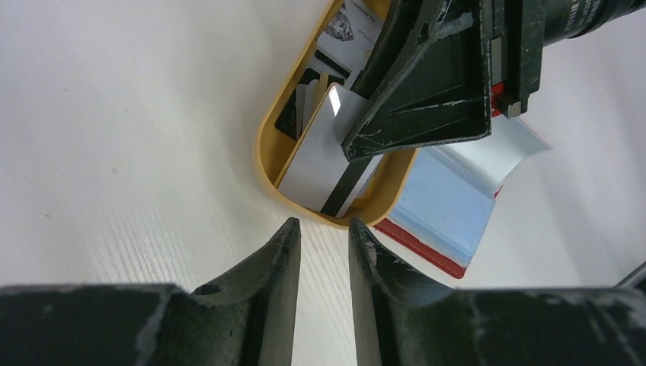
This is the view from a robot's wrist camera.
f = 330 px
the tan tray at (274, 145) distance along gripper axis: 4 inches
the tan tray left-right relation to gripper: left
